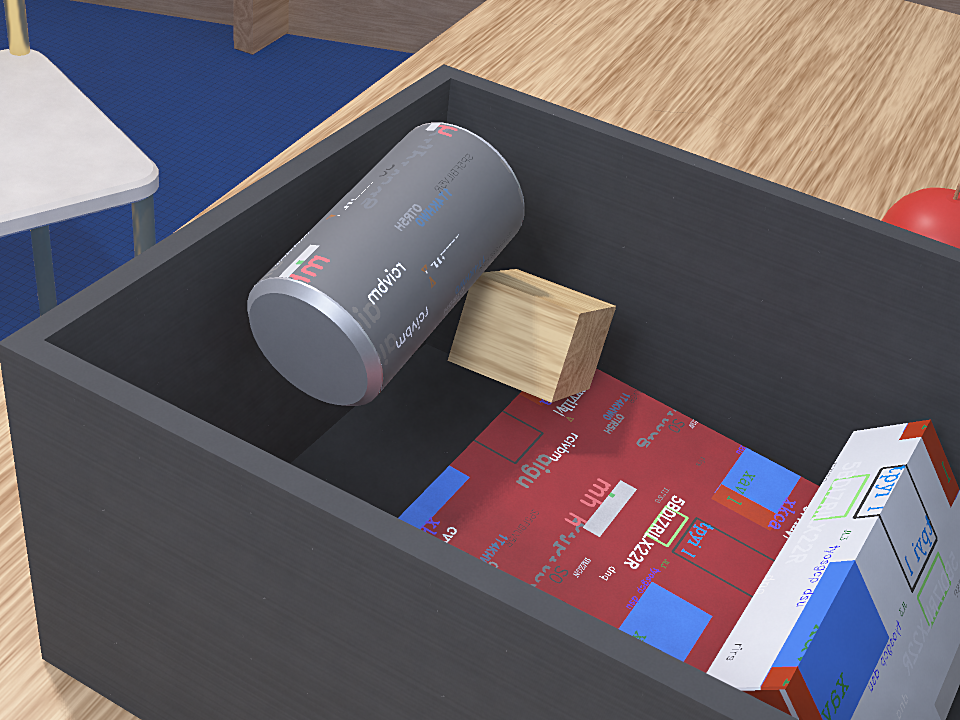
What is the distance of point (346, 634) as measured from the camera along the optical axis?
0.467m

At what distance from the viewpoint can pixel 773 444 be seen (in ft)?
2.297

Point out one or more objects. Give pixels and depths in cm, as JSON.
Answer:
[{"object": "can", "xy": [386, 264], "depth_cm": 54.7}]

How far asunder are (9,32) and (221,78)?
3.393 feet

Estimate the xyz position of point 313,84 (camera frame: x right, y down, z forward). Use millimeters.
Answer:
(-357, -590, 2960)

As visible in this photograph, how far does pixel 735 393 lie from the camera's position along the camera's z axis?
2.286 feet

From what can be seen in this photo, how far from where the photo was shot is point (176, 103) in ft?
9.293

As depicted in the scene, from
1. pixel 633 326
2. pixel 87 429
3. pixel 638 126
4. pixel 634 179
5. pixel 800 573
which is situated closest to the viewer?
pixel 87 429

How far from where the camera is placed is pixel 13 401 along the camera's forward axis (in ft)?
1.652

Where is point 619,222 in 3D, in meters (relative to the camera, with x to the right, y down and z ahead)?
(0.069, -0.068, 0.682)

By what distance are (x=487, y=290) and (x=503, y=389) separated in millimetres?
155

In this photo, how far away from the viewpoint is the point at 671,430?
647 millimetres

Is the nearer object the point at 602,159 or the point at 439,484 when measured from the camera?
the point at 439,484

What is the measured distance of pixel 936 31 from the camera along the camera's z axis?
49.12 inches

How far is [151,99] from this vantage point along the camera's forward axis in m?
2.836

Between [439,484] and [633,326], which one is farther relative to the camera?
[633,326]

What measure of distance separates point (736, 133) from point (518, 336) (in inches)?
19.52

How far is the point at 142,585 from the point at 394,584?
12.9 centimetres
